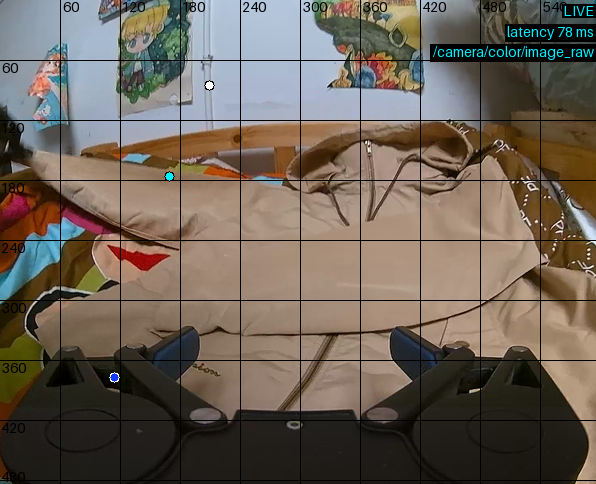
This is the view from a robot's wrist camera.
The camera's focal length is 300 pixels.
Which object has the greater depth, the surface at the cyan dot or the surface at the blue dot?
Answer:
The surface at the cyan dot.
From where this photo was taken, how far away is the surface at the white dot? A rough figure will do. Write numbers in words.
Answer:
Sixty-nine centimetres.
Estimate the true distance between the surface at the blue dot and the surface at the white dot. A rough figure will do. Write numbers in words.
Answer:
Seventy-eight centimetres.
